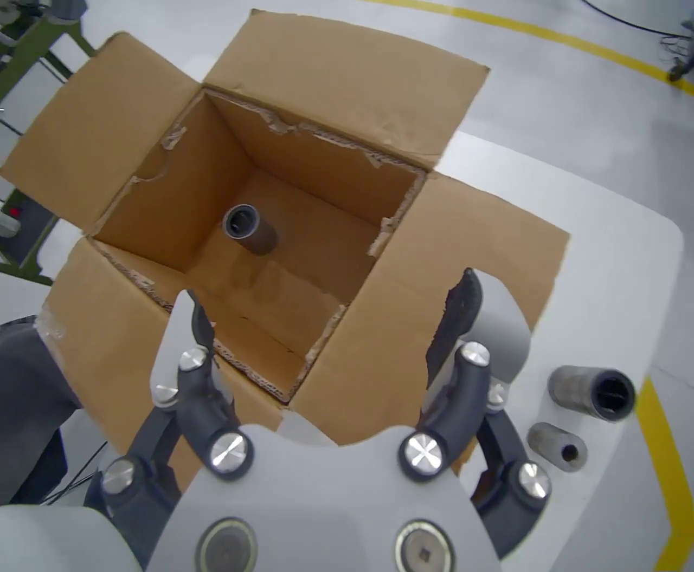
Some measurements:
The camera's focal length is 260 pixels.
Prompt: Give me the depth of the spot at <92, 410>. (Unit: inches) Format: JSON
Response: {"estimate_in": 8.7}

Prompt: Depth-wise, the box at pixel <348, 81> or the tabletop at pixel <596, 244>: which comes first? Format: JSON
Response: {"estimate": "box"}

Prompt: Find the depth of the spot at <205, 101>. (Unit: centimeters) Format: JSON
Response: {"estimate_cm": 31.4}

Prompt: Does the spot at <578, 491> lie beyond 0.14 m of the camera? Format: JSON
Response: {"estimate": true}

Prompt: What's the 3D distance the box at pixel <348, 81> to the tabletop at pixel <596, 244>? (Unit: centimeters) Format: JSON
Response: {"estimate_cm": 38.3}

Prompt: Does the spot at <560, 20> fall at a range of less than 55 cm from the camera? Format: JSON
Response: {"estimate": false}

